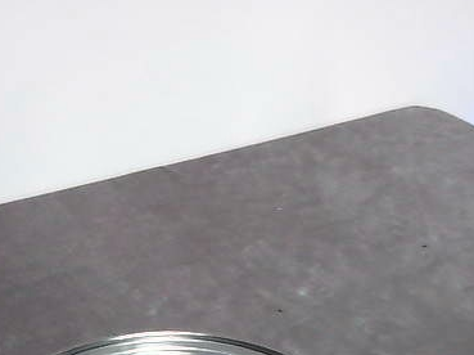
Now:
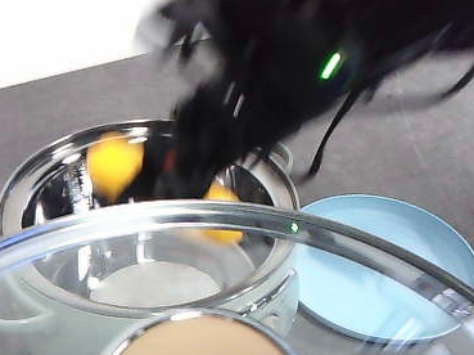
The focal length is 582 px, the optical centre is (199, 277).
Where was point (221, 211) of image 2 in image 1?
moved
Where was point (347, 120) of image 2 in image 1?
[382, 279]
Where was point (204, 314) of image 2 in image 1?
moved
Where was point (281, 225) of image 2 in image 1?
moved
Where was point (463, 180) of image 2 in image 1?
out of view
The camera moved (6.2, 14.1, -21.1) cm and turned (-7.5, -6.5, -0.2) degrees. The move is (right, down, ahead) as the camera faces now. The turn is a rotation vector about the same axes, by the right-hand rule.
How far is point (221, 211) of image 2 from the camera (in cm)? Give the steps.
Same point in image 1: it moved, so can't triangulate
Depth ~ 20.2 cm
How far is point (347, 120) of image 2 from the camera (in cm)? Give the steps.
Same point in image 1: (382, 279)
Lens distortion: small
With the camera's turn undone = (382, 279) rotated by (7.5, 6.5, 0.2) degrees = (460, 202)
Disparity in x = 460 - 347 = 113 px
Pixels from centre = 460 - 199 = 261 px
Depth = (focal length * move right - pixels from centre * move ahead) / disparity = (582 * 6.2 - 261 * (-21.1)) / 113 = (3608.4 - (-5507.1)) / 113 = 9115.5 / 113 = 80.7 cm
